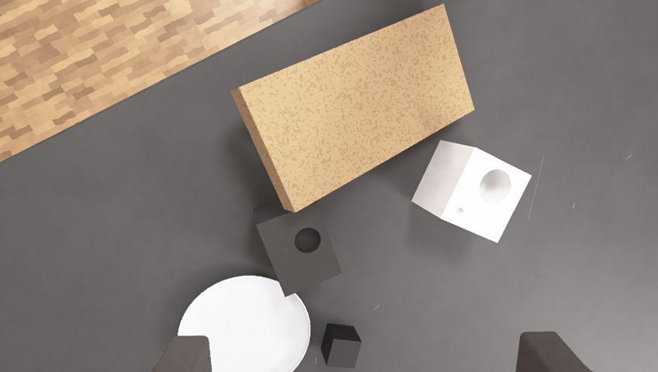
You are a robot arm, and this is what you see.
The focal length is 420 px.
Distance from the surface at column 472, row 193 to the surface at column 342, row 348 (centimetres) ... 20.9cm
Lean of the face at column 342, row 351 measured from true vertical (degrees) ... 90 deg
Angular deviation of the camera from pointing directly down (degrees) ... 18 deg
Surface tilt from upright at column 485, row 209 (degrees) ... 90 deg
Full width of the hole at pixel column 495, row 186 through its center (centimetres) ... 3.5cm
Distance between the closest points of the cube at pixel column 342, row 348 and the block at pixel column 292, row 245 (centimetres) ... 7.9cm
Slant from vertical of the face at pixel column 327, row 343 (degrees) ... 1 deg
